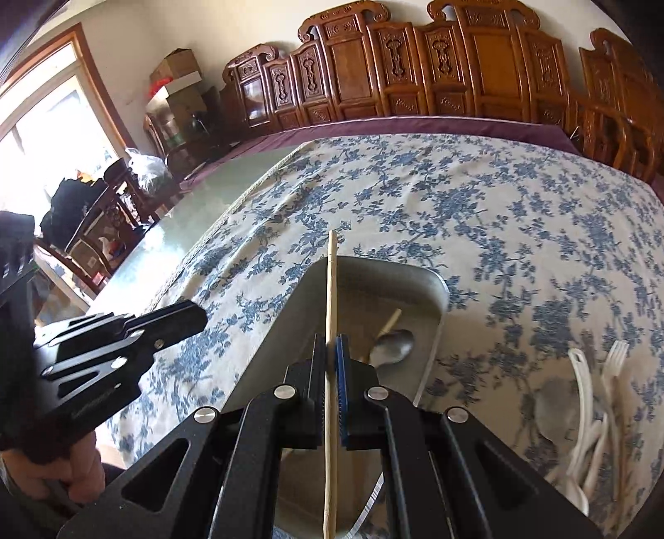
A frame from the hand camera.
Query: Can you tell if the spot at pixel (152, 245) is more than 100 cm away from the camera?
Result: No.
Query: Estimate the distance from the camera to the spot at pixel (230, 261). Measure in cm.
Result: 36.4
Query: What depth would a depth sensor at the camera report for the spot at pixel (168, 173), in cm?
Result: 141.1
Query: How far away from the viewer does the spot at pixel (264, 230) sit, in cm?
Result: 38.6
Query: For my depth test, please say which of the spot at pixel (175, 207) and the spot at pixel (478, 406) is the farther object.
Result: spot at pixel (175, 207)
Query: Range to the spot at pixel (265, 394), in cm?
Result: 7.7
